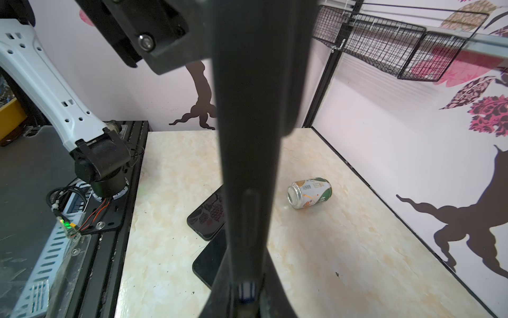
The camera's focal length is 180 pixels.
How far off is the case from whoever took this picture? Measure in meters.
The case has a depth from the camera of 0.417 m.
How long does the drink can measure from end to end? Measure in meters.
Based on the photo, the length of the drink can is estimated at 0.122 m.
Find the depth of the drink can. Measure in meters.
The z-distance from the camera to the drink can is 0.457 m.
